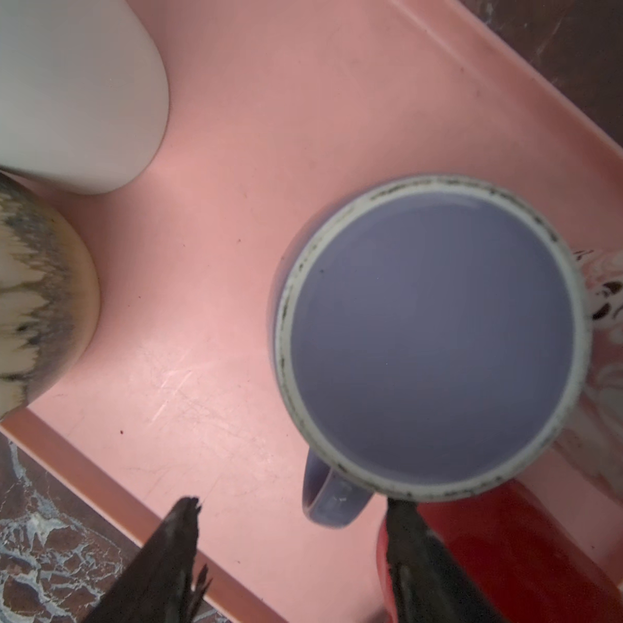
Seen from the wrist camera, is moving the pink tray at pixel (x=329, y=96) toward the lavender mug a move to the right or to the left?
Right
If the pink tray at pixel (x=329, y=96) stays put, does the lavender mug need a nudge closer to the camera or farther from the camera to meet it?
Farther
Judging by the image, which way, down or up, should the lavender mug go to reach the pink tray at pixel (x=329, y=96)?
Up
